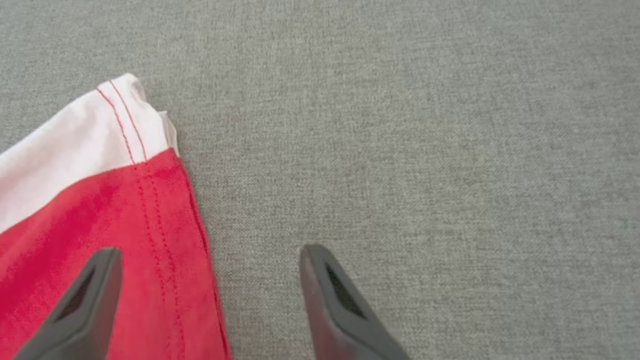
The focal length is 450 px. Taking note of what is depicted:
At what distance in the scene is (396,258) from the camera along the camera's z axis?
15.5 cm

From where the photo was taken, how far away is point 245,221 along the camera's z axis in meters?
0.161

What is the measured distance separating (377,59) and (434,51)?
0.071ft

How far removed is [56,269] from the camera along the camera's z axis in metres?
0.146

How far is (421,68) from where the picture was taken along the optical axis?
194mm

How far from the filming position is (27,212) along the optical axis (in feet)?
0.506

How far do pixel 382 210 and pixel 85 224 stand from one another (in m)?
0.107

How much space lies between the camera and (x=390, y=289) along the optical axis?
14.9 centimetres

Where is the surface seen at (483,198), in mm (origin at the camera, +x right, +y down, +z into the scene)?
(54, 7, 165)

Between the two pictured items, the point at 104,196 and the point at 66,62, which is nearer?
the point at 104,196

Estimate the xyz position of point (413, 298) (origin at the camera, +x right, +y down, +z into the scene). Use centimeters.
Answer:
(3.0, 3.8, 14.8)

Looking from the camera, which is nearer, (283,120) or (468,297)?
(468,297)

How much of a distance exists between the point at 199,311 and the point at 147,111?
3.24 inches

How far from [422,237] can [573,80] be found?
0.085 metres

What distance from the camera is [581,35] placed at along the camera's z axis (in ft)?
0.661

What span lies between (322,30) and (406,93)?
0.159ft

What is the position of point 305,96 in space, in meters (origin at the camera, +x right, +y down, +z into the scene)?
(-0.006, -0.033, 0.188)

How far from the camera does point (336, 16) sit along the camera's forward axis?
0.692 ft

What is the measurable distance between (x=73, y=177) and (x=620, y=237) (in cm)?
18.7

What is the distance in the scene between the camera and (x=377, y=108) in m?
0.184
